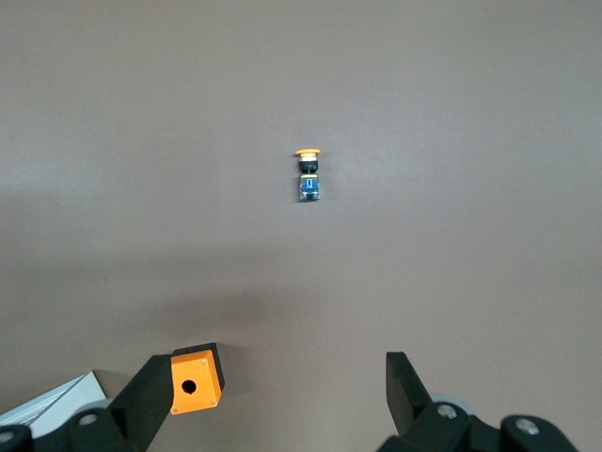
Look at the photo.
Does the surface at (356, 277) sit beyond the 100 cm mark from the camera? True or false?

False.

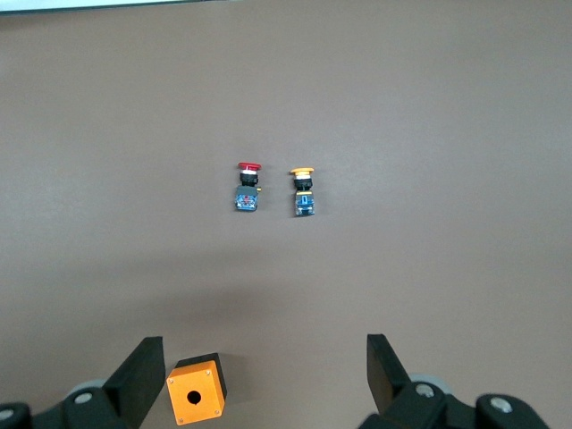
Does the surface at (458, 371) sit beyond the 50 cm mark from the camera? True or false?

True.

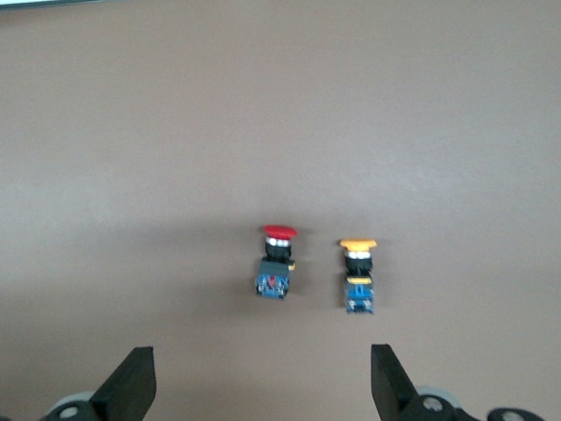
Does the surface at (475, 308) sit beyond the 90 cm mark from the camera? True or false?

False.

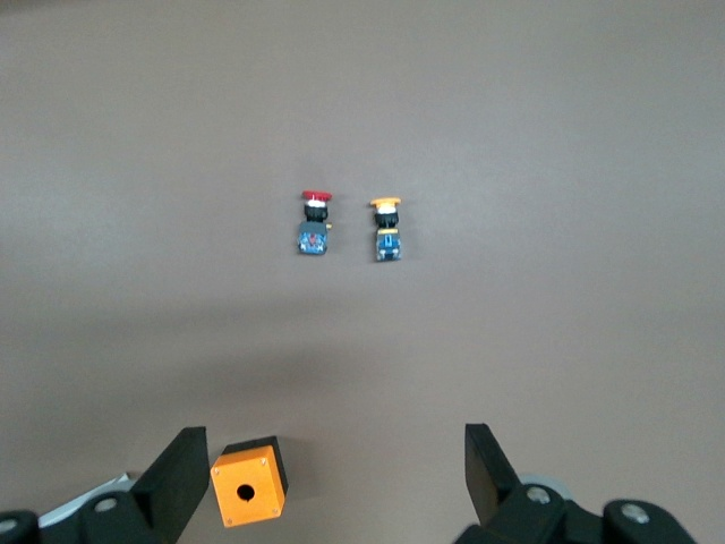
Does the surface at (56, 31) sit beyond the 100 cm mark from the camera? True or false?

False.

